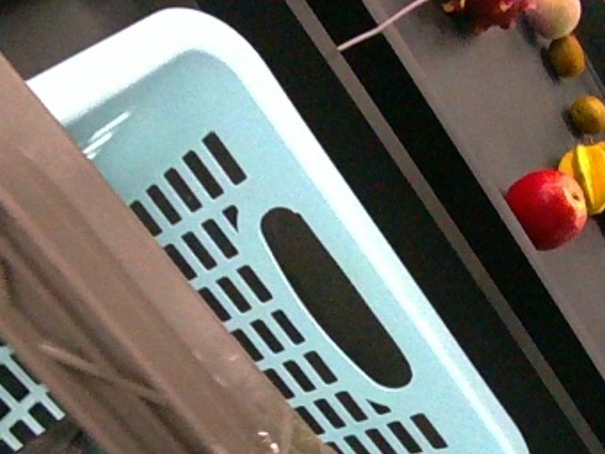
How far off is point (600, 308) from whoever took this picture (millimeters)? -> About 959 millimeters.
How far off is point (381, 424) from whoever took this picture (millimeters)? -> About 364 millimeters.
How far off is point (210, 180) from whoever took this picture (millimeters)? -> About 332 millimeters.
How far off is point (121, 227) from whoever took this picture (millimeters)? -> About 89 millimeters.
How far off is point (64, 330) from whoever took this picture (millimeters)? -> About 81 millimeters.
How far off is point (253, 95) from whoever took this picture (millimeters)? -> About 302 millimeters.
